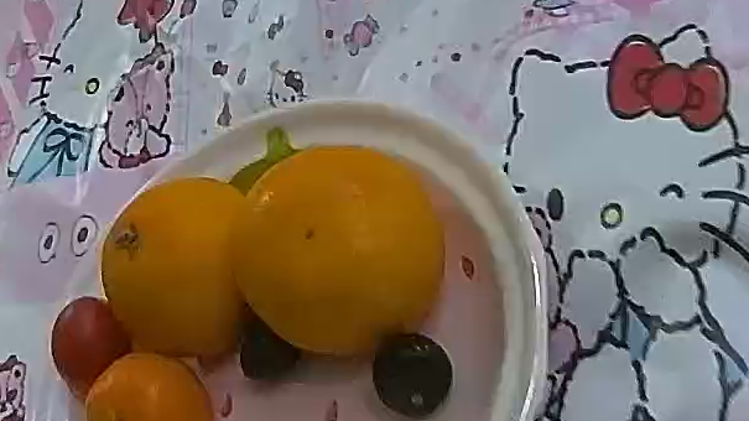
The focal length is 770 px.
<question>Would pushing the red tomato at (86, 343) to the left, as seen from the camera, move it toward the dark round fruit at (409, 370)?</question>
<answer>no</answer>
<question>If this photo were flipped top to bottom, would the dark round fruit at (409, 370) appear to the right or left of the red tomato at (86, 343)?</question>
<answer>right</answer>
